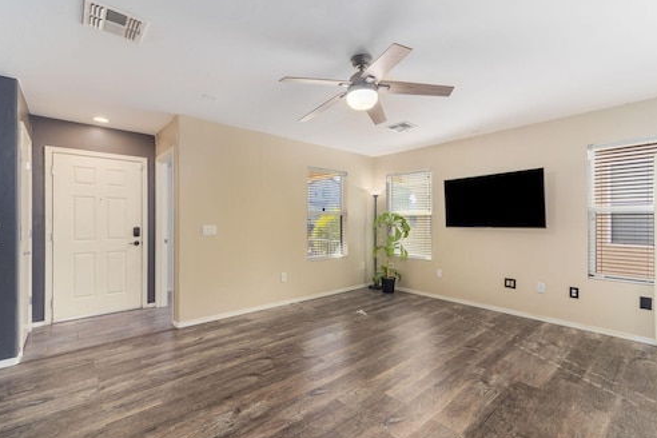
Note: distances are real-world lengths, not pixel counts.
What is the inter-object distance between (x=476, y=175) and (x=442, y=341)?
7.98 feet

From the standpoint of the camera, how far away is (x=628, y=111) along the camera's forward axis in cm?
339

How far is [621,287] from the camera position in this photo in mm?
3461

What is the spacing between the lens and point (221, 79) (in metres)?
2.63

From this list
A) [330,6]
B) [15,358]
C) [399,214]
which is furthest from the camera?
[399,214]

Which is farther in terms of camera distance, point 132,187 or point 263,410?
point 132,187

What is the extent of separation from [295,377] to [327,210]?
3.12 m

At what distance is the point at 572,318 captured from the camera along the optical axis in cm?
376

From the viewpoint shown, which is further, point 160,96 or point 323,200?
point 323,200

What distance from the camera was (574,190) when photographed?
3.72 meters

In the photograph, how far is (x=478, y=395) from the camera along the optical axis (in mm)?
2269

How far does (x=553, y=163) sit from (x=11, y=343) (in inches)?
229

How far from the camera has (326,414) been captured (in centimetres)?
202

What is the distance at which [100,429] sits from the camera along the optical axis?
5.95 ft

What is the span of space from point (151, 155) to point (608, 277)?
5807 mm

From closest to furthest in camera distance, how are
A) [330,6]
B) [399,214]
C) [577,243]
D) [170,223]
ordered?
[330,6] → [577,243] → [170,223] → [399,214]

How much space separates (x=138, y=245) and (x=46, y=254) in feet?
3.18

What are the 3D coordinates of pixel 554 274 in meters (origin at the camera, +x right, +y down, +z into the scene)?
(2.70, 0.66, 3.89)

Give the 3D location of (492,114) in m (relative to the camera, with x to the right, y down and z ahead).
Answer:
(1.84, -1.19, 3.62)

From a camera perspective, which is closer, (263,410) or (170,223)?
(263,410)

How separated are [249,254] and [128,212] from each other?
69.0 inches

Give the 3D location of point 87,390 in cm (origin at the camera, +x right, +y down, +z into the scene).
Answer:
(-178, 126, 221)

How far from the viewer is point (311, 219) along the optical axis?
5.00 metres
